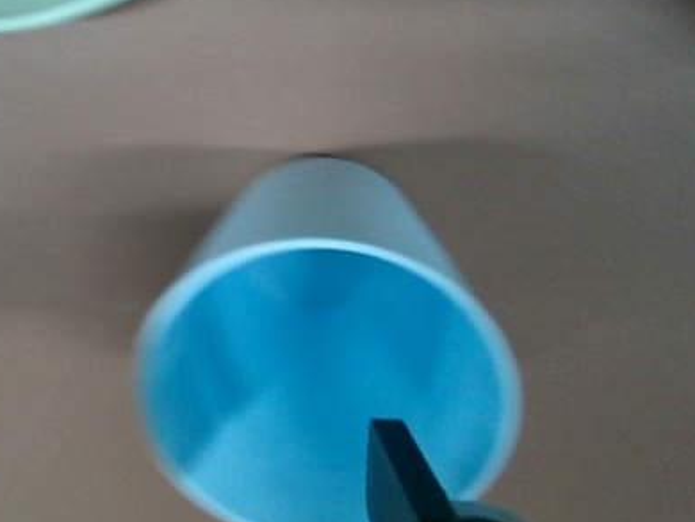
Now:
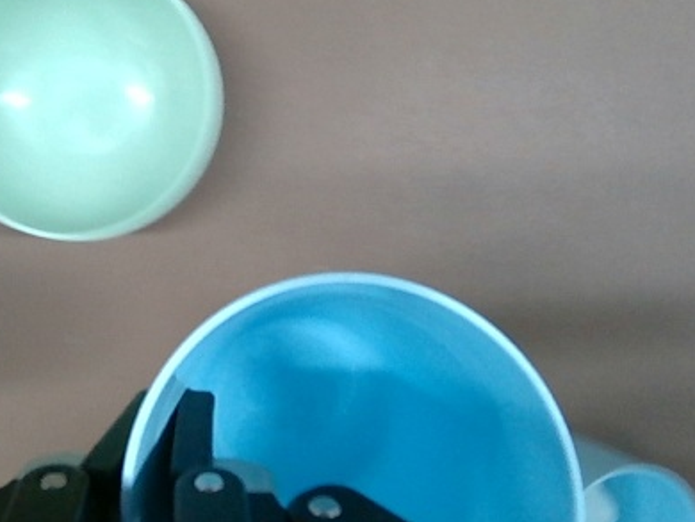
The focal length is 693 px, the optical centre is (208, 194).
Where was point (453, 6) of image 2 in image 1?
out of view
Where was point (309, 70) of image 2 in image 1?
out of view
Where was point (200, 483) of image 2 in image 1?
on the gripper
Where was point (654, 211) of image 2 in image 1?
out of view
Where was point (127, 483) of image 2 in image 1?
on the gripper
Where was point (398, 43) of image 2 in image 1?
out of view
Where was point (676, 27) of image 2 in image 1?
out of view
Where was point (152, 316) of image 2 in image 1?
out of view
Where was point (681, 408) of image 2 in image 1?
out of view
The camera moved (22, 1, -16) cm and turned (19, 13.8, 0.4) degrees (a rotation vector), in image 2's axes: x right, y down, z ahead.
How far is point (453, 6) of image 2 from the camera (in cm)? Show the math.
Same point in image 1: out of view, so can't triangulate
Depth by eye ≈ 39.5 cm
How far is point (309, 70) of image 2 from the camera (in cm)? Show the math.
Same point in image 1: out of view, so can't triangulate
Depth by eye ≈ 38.8 cm
